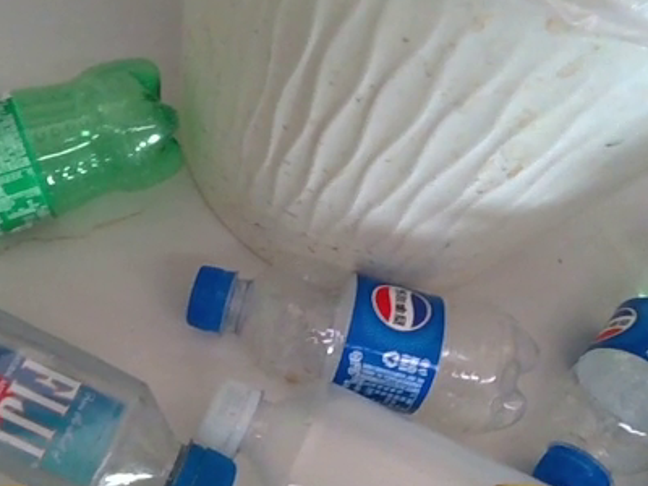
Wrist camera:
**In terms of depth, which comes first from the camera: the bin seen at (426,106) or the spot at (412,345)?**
bin seen at (426,106)

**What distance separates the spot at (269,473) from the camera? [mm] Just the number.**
249

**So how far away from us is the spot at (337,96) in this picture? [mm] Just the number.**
217

